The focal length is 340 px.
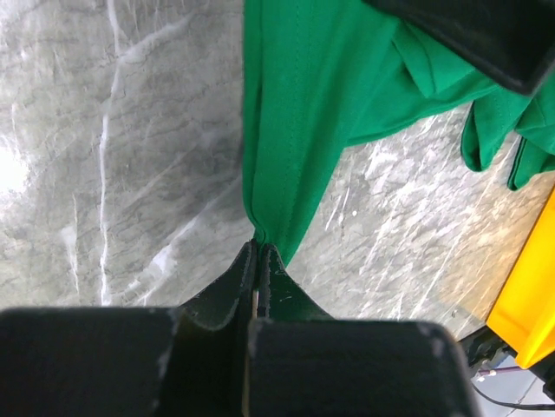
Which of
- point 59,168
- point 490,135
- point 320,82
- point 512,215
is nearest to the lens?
point 59,168

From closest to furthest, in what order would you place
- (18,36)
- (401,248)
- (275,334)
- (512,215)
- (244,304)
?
(275,334) < (244,304) < (18,36) < (401,248) < (512,215)

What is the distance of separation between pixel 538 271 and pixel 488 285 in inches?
1.98

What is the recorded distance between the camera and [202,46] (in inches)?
5.22

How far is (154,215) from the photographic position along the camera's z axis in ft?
0.517

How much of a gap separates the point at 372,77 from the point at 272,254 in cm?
9.4

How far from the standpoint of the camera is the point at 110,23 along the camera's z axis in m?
0.116

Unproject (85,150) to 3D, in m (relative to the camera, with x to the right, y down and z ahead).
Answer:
(-0.074, -0.023, 0.131)

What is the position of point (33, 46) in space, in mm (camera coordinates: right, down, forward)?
(-79, -53, 109)

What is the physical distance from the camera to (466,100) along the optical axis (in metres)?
0.186

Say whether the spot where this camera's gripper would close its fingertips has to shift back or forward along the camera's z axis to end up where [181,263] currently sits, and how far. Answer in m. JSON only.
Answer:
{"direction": "forward", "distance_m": 0.028}

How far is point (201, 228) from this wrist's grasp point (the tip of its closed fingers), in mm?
41

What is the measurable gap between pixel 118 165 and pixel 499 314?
0.472 m

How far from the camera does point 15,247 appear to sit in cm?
13.6

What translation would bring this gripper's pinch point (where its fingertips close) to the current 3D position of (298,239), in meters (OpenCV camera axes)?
(0.016, -0.004, 0.010)

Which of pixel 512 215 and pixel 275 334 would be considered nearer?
pixel 275 334

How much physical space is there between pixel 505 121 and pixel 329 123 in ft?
0.485

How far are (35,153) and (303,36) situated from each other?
4.46 inches

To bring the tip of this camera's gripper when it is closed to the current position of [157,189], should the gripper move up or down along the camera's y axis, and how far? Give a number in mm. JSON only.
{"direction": "up", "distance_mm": 27}

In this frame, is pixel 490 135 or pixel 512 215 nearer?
pixel 490 135

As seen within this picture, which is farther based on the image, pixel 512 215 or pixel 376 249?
pixel 512 215

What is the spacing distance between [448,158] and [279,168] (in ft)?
0.495

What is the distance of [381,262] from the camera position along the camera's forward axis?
0.263 metres

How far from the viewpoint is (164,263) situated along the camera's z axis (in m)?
0.172

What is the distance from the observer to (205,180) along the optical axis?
161 millimetres

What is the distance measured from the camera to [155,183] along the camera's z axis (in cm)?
15.0

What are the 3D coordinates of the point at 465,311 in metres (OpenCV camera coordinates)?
(0.221, 0.118, 0.393)
